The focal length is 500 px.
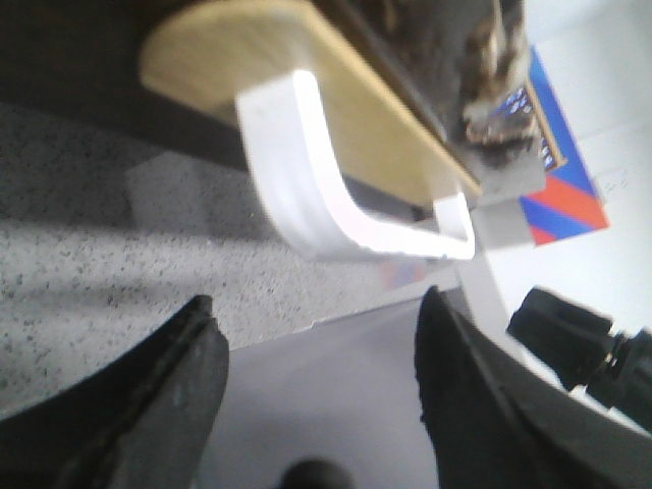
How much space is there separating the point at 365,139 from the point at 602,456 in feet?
0.260

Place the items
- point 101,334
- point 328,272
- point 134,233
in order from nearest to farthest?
point 101,334
point 134,233
point 328,272

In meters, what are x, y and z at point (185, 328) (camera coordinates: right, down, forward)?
(-0.027, 0.021, 0.097)

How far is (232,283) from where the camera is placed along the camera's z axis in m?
0.312

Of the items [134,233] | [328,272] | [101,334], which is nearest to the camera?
[101,334]

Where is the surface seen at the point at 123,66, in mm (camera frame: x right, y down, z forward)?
(-30, -23, 74)

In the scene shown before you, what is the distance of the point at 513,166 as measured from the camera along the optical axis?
20.6 centimetres

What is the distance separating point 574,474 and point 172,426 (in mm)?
61

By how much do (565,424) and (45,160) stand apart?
22.2 centimetres

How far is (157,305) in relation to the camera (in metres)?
0.250

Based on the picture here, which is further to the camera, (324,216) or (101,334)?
(101,334)

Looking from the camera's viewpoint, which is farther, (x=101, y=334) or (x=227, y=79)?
(x=101, y=334)

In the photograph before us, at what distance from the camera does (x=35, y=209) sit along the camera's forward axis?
0.206 metres

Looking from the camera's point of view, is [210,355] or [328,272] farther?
[328,272]

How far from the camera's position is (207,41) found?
2.76 inches

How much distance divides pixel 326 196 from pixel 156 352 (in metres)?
0.041

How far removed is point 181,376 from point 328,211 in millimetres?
39

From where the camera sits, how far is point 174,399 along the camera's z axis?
8.6cm

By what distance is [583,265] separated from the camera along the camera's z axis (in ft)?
4.914

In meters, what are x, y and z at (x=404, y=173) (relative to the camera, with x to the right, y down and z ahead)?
(0.025, -0.015, 0.159)

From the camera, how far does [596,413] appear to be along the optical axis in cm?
7.3

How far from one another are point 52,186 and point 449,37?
190mm

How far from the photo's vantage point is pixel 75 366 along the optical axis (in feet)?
0.659
